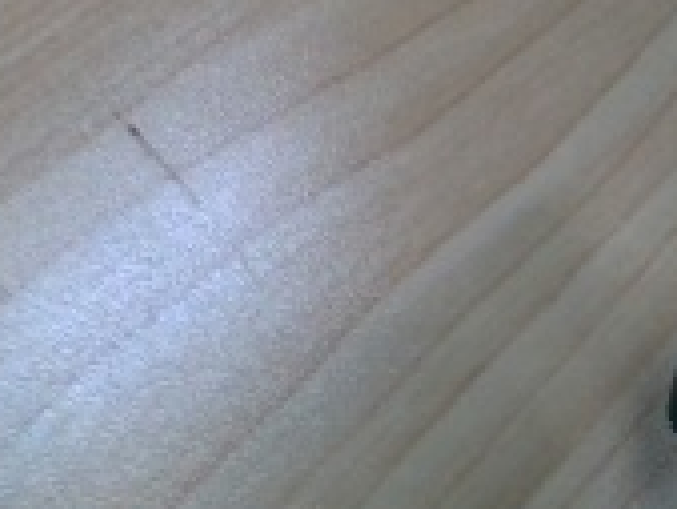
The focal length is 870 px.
(1) Distance of the surface at column 42, row 374 from the lens? A rough figure will do. Spell it out.
Solution: four inches
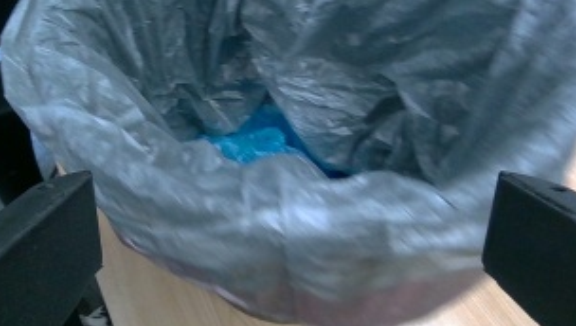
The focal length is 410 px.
(2) Distance of the surface at column 256, row 107 from the lens? A rough figure will do. Spell it out.
Solution: fourteen inches
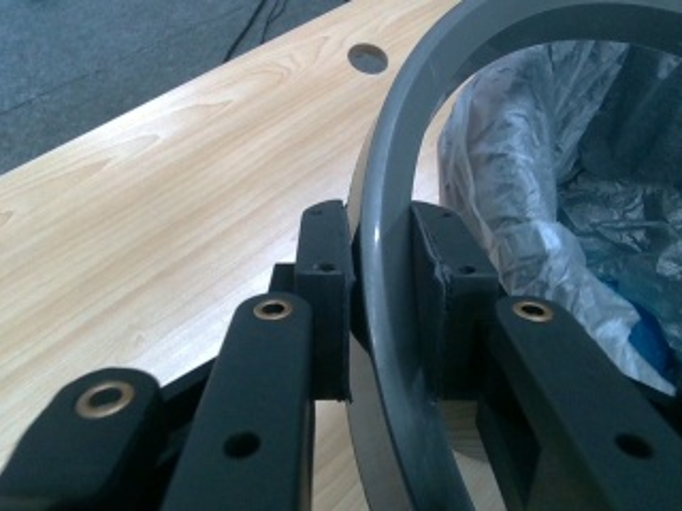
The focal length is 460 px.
(3) Distance of the surface at column 361, row 303 from the lens? A rough figure will do. Spell it out.
Solution: four inches
